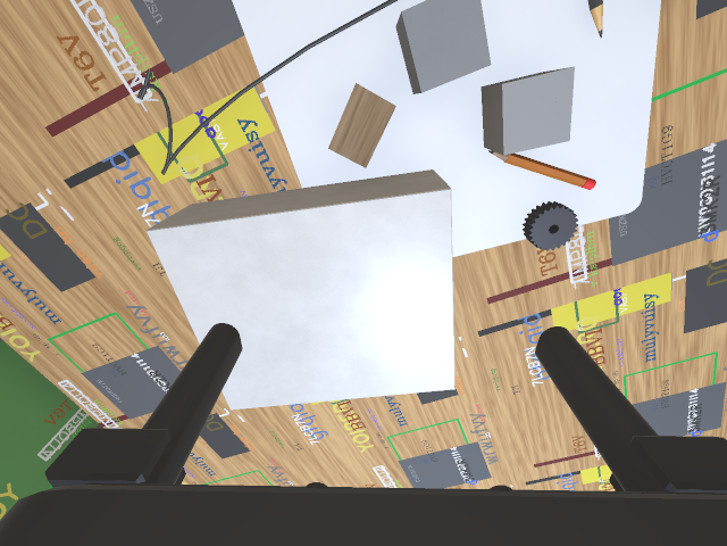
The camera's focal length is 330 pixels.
How far from the camera would you say point <336, 287> is? Use inches. 11.4 inches
Can you tell how far the block at <361, 125> is from the camera? Use inches. 10.8 inches
How much farther off is the gear at <557, 226> than the cube at <442, 41>? Use inches. 4.0 inches
